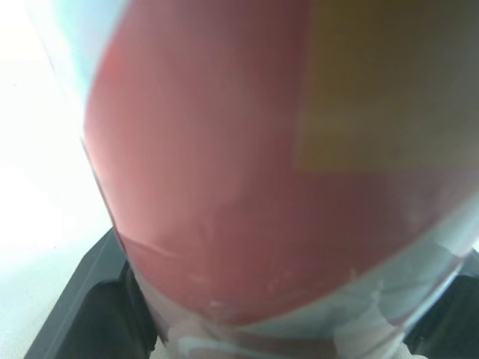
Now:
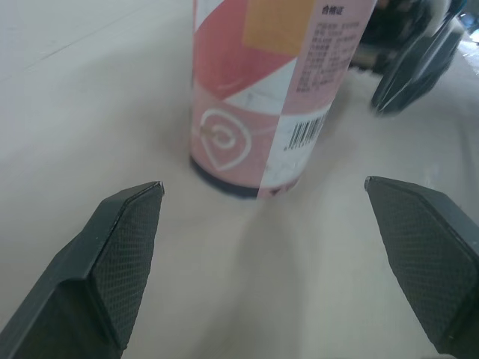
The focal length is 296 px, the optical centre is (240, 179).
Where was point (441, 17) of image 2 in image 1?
out of view
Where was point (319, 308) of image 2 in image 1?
out of view
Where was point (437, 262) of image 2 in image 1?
on the gripper
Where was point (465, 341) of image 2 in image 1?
on the gripper
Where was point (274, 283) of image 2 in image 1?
out of view
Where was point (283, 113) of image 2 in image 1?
moved
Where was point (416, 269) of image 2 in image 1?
on the gripper
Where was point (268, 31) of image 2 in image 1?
moved
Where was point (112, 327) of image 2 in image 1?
on the gripper
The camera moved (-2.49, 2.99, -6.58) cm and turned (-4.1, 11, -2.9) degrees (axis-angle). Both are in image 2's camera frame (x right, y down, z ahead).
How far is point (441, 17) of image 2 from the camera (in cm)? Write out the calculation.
Same point in image 1: out of view, so can't triangulate
Estimated depth ≈ 15.0 cm
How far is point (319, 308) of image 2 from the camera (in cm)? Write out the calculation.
Same point in image 1: out of view, so can't triangulate
Estimated depth ≈ 12.2 cm
